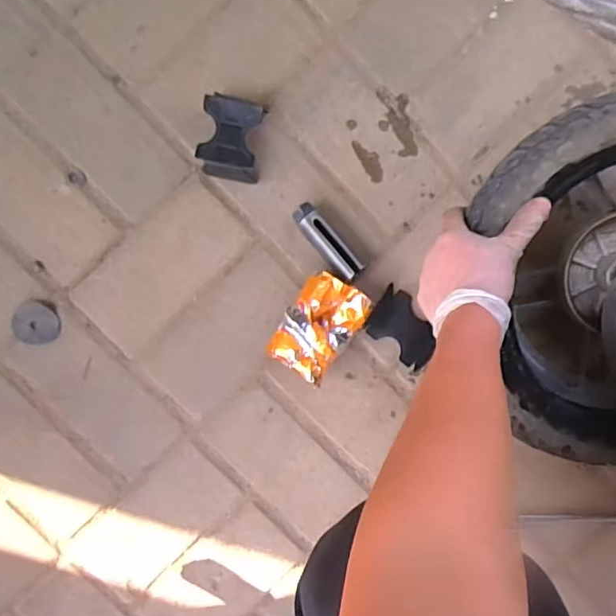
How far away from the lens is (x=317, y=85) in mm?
614

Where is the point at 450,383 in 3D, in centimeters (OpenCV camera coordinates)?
(9.8, 5.2, 34.6)

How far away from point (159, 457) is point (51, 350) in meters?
0.165

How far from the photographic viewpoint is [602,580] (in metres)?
0.531

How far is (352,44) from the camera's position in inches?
23.92

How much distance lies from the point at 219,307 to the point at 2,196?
0.254 m

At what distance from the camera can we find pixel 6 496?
66.2cm

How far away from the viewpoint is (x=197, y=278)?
0.624 meters

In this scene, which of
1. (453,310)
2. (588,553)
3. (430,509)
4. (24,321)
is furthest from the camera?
(24,321)

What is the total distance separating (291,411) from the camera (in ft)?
1.993

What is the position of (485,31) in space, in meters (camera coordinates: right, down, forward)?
(0.194, -0.287, 0.582)

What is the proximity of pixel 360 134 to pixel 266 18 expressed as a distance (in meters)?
0.153

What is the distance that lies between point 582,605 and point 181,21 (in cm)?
77.1

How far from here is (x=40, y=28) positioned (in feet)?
2.180

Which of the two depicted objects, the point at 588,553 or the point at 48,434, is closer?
the point at 588,553

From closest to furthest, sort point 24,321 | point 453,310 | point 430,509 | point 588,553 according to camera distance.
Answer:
point 430,509
point 453,310
point 588,553
point 24,321

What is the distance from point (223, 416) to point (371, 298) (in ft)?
0.696

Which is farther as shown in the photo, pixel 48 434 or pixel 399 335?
pixel 48 434

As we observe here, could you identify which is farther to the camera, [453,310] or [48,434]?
[48,434]

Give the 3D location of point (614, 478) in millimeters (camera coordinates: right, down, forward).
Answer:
(349, 194, 539)

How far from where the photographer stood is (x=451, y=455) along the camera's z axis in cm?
29.1

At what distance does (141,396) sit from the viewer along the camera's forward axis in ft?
2.065

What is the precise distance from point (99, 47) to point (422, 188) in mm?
367
